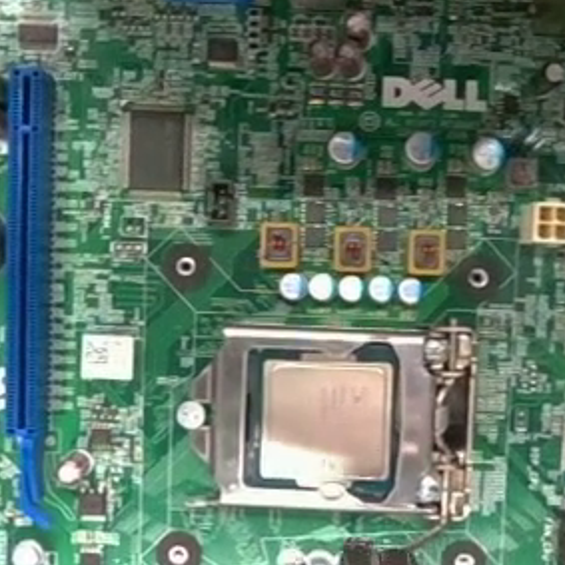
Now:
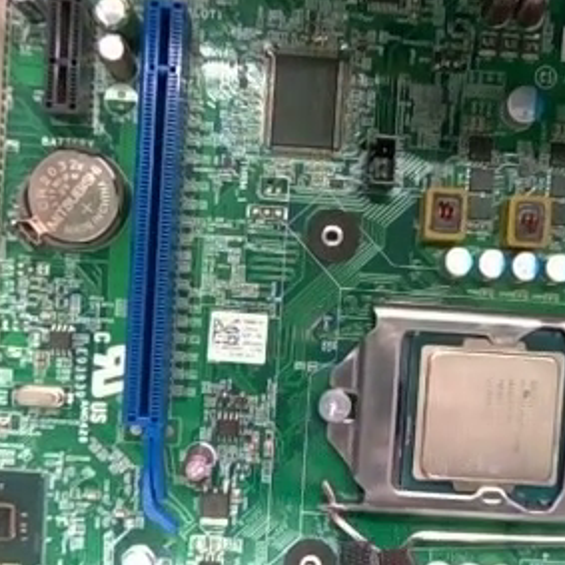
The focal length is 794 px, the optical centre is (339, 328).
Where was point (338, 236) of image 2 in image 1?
[191, 266]
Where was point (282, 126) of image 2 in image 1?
[138, 172]
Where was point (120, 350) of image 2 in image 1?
[4, 371]
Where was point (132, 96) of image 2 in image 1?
[6, 151]
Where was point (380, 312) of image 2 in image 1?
[227, 332]
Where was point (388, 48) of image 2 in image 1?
[229, 101]
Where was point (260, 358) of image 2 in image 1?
[127, 374]
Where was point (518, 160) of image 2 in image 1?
[346, 195]
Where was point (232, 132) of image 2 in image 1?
[95, 179]
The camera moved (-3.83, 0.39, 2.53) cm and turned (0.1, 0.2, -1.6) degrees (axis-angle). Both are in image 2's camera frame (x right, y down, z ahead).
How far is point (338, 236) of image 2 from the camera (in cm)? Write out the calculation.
Same point in image 1: (191, 266)
Lens distortion: small
Corrected for the turn = (191, 266) rotated by (-0.1, -0.2, 1.6) degrees = (190, 263)
Parallax in x = 190 - 338 = -148 px
Pixels from centre = 190 - 339 = -149 px
Depth = (focal length * move right - pixels from centre * move ahead) / parallax = (794 * (-3.83) - (-149) * 2.53) / (-148) = (-3041.02 - (-376.97)) / (-148) = -2664.05 / (-148) = 18.0 cm
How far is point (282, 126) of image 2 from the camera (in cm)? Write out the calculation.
Same point in image 1: (138, 172)
Lens distortion: small
Corrected for the turn = (138, 172) rotated by (-0.1, -0.2, 1.6) degrees = (140, 168)
Parallax in x = 140 - 282 = -142 px
Pixels from centre = 140 - 339 = -199 px
Depth = (focal length * move right - pixels from centre * move ahead) / parallax = (794 * (-3.83) - (-199) * 2.53) / (-142) = (-3041.02 - (-503.47)) / (-142) = -2537.55 / (-142) = 17.9 cm
